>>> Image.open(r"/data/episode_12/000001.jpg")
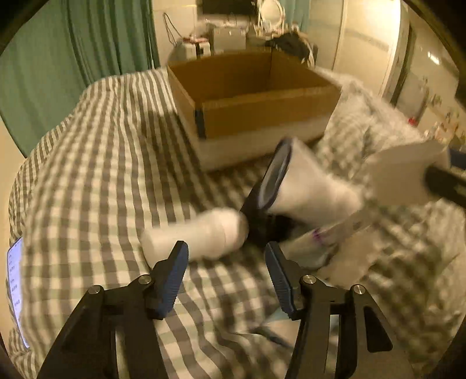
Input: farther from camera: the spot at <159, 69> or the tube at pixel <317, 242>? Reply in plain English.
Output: The spot at <159, 69> is further.
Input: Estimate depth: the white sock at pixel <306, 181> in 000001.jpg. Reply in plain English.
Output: Somewhere near 0.138 metres.
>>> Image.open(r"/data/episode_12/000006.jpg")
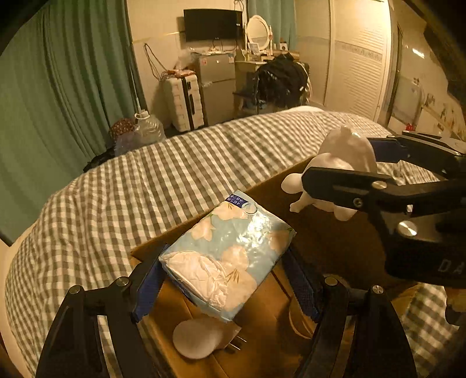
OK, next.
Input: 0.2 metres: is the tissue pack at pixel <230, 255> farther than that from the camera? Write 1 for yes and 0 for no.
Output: 0
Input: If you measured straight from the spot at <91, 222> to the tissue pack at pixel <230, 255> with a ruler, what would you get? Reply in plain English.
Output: Somewhere around 0.232 metres.
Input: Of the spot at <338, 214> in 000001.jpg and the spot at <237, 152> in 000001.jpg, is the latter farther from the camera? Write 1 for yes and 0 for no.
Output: 1
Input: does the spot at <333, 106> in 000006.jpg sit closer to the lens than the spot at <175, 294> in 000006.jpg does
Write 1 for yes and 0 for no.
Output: 0
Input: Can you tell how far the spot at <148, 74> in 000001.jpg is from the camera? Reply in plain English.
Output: It's 0.371 metres away.
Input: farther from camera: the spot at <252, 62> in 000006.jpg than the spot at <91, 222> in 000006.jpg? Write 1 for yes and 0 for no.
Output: 1
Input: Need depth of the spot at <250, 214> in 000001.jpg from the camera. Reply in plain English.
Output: Roughly 0.182 metres.
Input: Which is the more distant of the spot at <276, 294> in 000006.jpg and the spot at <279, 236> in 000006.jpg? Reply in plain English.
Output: the spot at <276, 294> in 000006.jpg
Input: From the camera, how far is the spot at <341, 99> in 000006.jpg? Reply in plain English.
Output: I'd say 1.807 metres.
